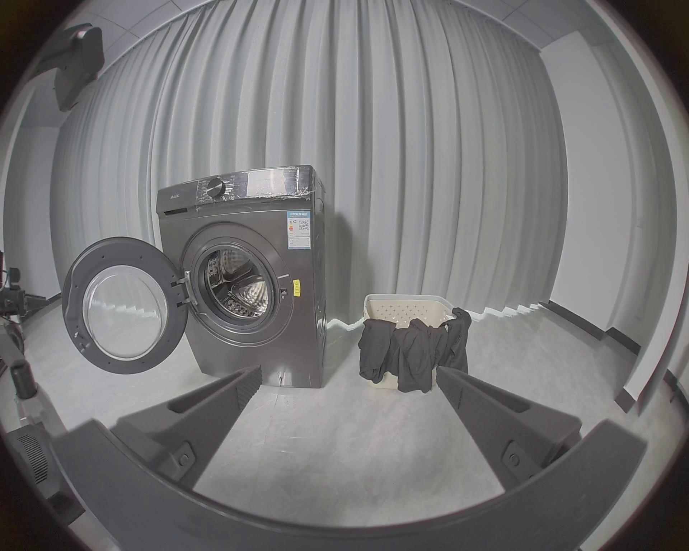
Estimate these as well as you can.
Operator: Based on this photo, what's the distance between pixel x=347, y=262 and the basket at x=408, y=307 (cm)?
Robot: About 44.7 centimetres
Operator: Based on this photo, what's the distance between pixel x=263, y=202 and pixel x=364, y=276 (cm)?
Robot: About 82.8 centimetres
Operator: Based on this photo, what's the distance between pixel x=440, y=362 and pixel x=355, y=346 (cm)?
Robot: About 51.1 centimetres
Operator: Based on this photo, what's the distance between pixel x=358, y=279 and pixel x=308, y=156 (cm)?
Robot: About 77.6 centimetres
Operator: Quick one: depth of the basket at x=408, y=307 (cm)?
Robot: About 87.1 centimetres
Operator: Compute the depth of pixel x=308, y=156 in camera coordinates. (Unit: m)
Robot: About 0.917 metres
